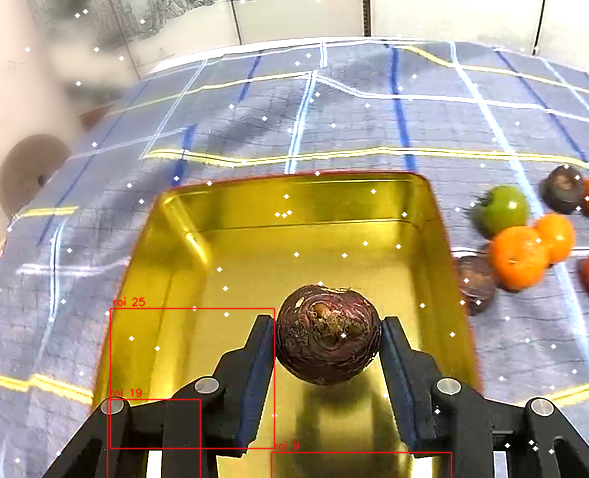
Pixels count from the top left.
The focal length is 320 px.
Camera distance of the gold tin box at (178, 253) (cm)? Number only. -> 22.8
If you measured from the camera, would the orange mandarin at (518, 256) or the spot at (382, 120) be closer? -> orange mandarin at (518, 256)
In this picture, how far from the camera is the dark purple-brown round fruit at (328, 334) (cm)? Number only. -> 10.1
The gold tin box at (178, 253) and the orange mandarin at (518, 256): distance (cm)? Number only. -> 22.7
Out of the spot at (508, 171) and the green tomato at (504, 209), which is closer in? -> green tomato at (504, 209)
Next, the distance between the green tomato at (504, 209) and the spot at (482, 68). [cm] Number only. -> 32.3
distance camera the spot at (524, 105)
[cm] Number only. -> 29.9
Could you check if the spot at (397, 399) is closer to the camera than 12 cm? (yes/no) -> yes
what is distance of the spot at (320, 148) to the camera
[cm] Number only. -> 28.4
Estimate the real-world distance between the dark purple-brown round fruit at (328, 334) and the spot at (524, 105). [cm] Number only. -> 38.7
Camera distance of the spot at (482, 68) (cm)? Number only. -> 36.4
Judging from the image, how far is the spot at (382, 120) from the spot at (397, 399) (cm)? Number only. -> 28.1
